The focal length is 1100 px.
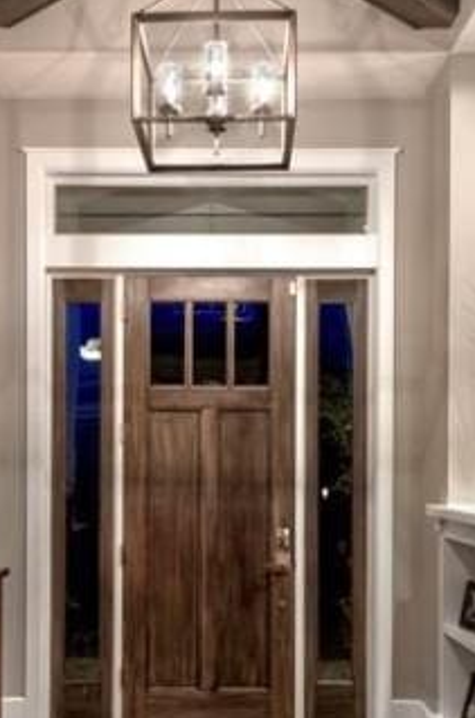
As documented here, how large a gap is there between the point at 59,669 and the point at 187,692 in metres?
0.63

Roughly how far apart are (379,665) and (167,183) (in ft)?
8.28

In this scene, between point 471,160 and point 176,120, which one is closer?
point 176,120

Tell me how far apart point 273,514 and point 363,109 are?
6.46ft

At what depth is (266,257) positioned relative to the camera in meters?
5.32

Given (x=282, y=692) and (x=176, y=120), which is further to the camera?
(x=282, y=692)

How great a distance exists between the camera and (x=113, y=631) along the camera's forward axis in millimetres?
5191

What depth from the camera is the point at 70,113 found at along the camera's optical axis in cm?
536

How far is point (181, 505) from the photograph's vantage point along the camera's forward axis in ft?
17.3

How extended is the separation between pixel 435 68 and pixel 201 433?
196cm

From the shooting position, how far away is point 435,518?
4867 mm

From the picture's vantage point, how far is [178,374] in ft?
17.5

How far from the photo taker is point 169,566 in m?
5.24

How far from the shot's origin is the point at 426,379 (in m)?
5.25

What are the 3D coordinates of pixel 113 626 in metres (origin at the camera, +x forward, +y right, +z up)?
(5.19, -0.60, -1.30)

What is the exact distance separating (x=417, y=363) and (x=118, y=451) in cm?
149

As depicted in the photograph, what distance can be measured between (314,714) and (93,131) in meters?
2.99

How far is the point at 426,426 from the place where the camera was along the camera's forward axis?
206 inches

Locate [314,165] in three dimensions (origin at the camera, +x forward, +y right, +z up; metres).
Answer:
(5.34, 0.36, 0.90)

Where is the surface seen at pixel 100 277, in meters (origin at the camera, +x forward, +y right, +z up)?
(5.36, -0.67, 0.38)
